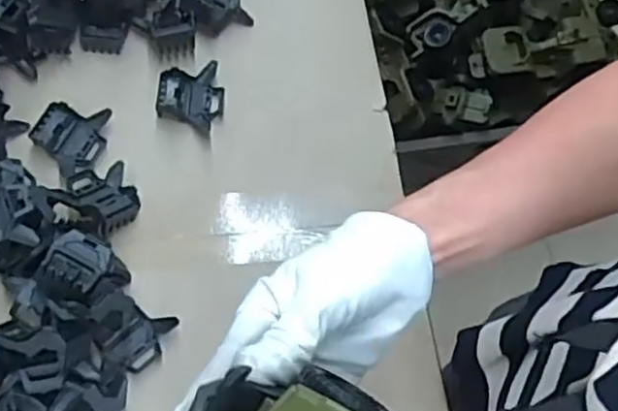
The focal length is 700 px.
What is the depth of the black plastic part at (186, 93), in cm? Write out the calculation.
Edge pixels: (207, 64), (207, 137)
Real size: about 6.3 cm
Apparent size = 137 - 64 = 73 px
Depth = focal length * real size / apparent size = 700 * 6.3 / 73 = 60.4 cm
